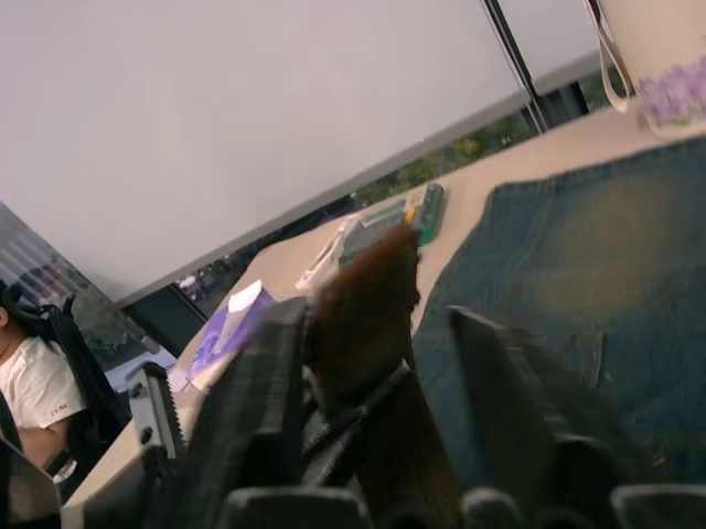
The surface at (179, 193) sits 0.999 m from the camera.
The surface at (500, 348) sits 0.082 m from the camera.
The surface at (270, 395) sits 0.068 m from the camera.
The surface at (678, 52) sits 0.327 m from the camera.
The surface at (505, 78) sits 0.620 m from the camera.
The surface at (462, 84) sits 0.649 m from the camera.
